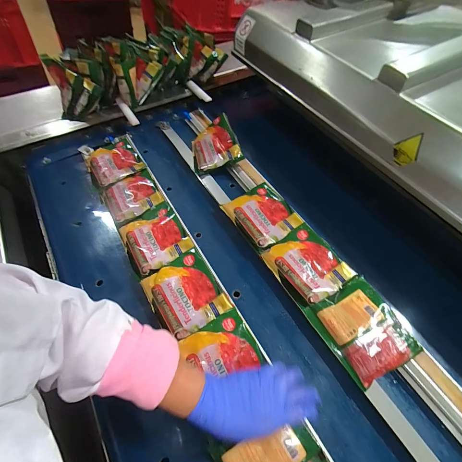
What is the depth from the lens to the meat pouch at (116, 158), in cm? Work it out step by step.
Edges: (87, 168), (134, 146)
Actual size across the line of sight ≈ 13.5 cm
Size in the image = sqrt((134 - 87)^2 + (168 - 146)^2) = 52 px
Focal length ≈ 270 px
Depth = focal length * actual size / size in the image = 270 * 13.5 / 52 = 70.1 cm
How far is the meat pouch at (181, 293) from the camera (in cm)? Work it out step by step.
Edges: (165, 266), (205, 325)
Actual size across the line of sight ≈ 13.3 cm
Size in the image = sqrt((205 - 165)^2 + (325 - 266)^2) = 71 px
Depth = focal length * actual size / size in the image = 270 * 13.3 / 71 = 50.6 cm
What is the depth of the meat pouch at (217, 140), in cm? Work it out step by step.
Edges: (193, 165), (240, 147)
Actual size across the line of sight ≈ 12.9 cm
Size in the image = sqrt((240 - 193)^2 + (165 - 147)^2) = 50 px
Depth = focal length * actual size / size in the image = 270 * 12.9 / 50 = 69.7 cm
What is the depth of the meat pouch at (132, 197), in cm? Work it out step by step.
Edges: (108, 209), (156, 184)
Actual size across the line of sight ≈ 12.9 cm
Size in the image = sqrt((156 - 108)^2 + (209 - 184)^2) = 54 px
Depth = focal length * actual size / size in the image = 270 * 12.9 / 54 = 64.5 cm
